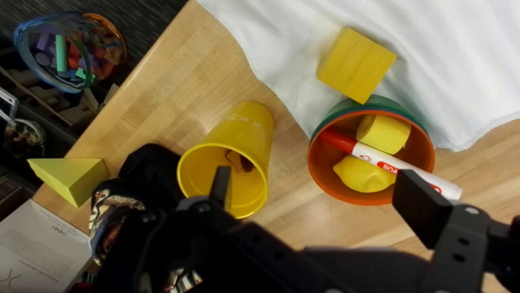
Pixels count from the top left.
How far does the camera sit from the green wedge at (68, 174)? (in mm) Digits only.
431
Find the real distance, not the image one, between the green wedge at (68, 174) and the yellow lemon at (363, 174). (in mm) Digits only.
402
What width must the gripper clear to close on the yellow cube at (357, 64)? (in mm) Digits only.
53
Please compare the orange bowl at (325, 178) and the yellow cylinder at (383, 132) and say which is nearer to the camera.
yellow cylinder
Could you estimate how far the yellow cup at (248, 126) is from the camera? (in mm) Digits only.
298
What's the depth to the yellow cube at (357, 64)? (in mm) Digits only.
264
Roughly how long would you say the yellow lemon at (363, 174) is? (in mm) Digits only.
59
